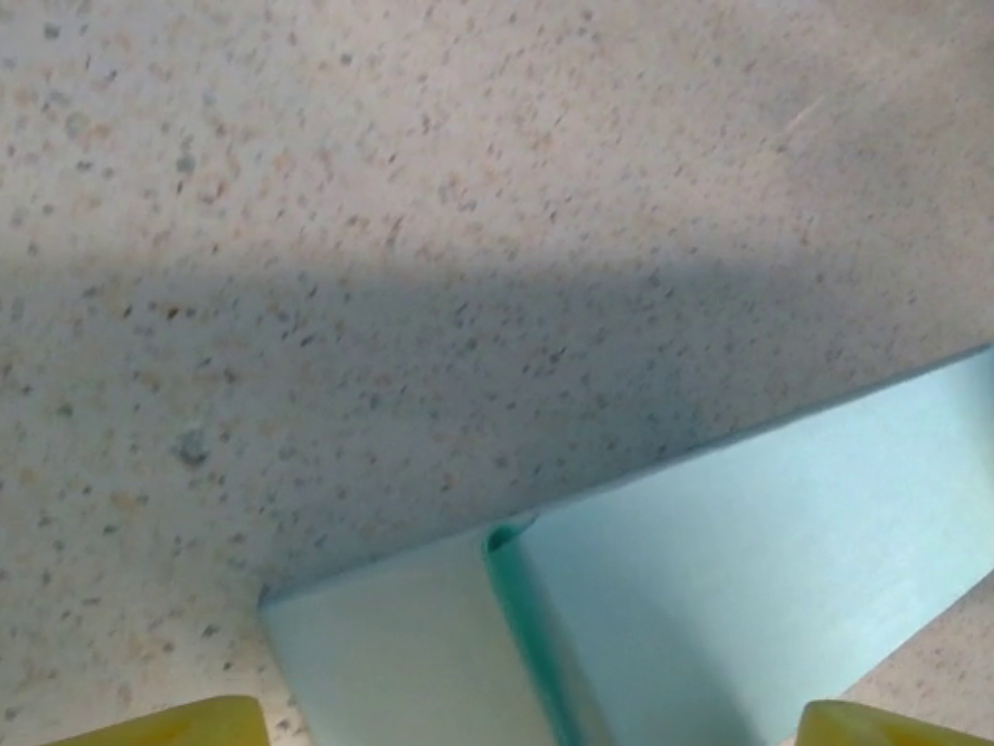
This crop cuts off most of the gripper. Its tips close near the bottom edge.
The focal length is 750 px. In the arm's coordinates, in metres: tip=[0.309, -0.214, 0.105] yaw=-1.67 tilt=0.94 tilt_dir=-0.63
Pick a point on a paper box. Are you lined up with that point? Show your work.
Paper box: pixel (713, 598)
Where the gripper would land if lowered straight down: (507, 735)
Error right in the image ≈ 0.024 m
Error up in the image ≈ 0.018 m
Image right, in the arm's axes = (cos(yaw), sin(yaw)) = (cos(-1.67), sin(-1.67)) = (-0.099, -0.995)
Image up, in the arm's axes = (-sin(yaw), cos(yaw)) = (0.995, -0.099)
Move = error right * image right + error up * image up = 0.024 * (-0.099, -0.995) + 0.018 * (0.995, -0.099) = (0.016, -0.026) m
Target = tip + move = (0.309, -0.214) + (0.016, -0.026) = (0.325, -0.240) m
Length of the move = sqrt(0.016^2 + (-0.026)^2) = 0.031 m
Lined up (within 0.02 m)? 0.031 >= 0.02, so no
